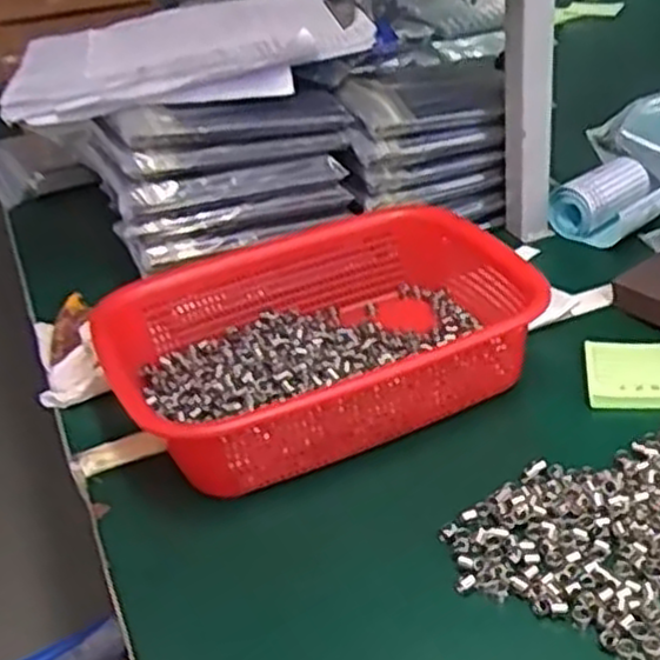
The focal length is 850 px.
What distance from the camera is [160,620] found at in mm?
473

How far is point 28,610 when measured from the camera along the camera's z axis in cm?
198.3

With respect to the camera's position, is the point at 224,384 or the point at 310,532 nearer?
the point at 310,532

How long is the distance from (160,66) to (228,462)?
0.405 meters

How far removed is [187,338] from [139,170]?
14.1 centimetres

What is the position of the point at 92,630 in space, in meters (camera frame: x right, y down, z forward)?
(-0.329, 0.423, 1.193)

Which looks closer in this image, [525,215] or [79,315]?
[79,315]

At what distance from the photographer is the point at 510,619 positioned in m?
0.430

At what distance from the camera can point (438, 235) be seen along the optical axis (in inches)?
28.39

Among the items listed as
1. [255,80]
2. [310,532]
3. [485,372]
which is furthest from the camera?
[255,80]

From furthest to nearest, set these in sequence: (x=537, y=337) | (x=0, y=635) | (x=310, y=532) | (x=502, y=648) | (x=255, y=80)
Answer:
(x=0, y=635) > (x=255, y=80) > (x=537, y=337) > (x=310, y=532) > (x=502, y=648)

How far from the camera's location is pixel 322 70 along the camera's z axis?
78.0 cm

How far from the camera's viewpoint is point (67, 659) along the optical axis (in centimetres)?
115.6

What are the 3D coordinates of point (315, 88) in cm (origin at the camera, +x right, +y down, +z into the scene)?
(-0.7, -20.6, 79.2)

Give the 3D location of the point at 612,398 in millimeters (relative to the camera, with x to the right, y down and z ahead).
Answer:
(199, 48, 576)

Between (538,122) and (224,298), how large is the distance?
32.6 centimetres

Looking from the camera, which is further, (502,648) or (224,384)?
(224,384)

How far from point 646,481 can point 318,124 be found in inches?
17.12

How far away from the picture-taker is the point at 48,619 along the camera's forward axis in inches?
78.14

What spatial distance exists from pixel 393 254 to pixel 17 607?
164.0cm

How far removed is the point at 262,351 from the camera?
0.634 m

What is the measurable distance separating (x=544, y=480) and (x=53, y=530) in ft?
5.836

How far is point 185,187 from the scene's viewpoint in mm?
741
